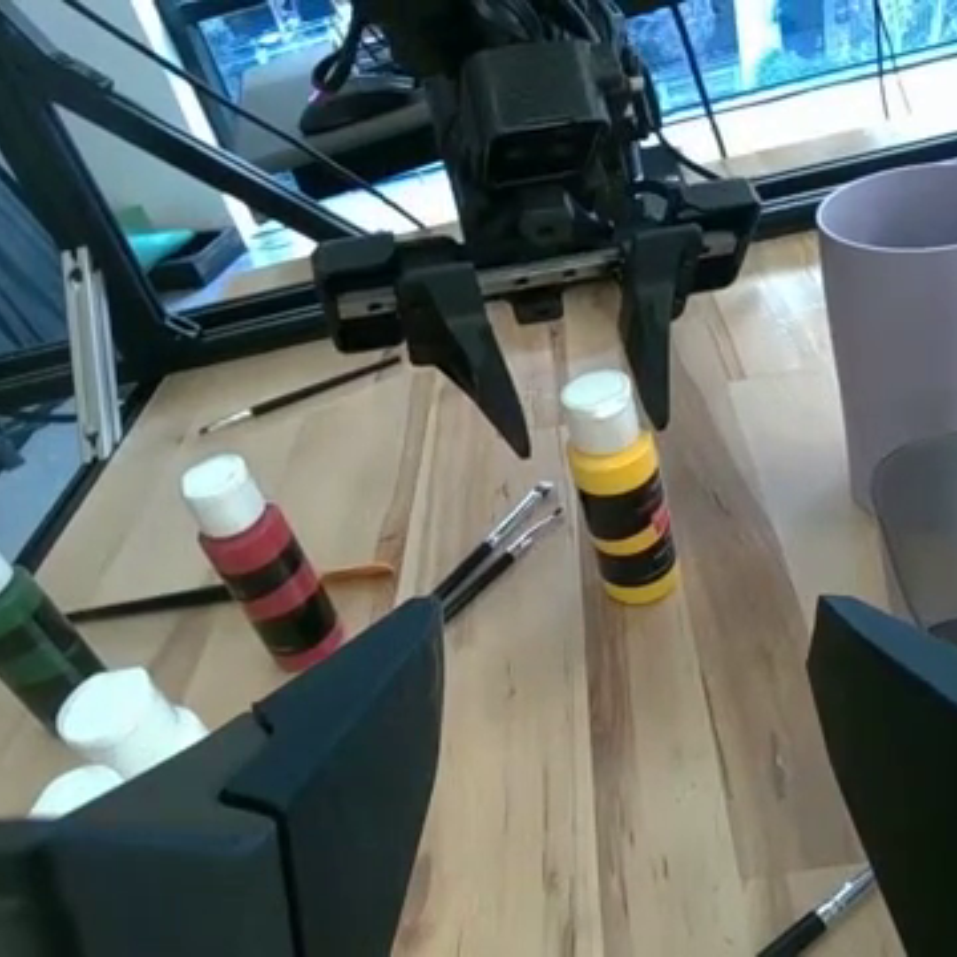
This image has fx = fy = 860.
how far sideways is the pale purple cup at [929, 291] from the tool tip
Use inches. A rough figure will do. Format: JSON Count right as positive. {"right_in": 4}
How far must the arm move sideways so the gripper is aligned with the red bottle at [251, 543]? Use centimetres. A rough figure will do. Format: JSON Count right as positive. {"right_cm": -13}
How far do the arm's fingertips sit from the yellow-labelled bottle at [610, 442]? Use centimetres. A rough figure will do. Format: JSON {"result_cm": 21}
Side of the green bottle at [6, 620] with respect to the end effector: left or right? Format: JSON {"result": "left"}
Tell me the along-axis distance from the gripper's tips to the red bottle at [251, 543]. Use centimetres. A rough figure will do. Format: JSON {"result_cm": 21}
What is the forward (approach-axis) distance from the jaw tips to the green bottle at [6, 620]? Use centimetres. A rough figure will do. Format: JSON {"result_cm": 20}
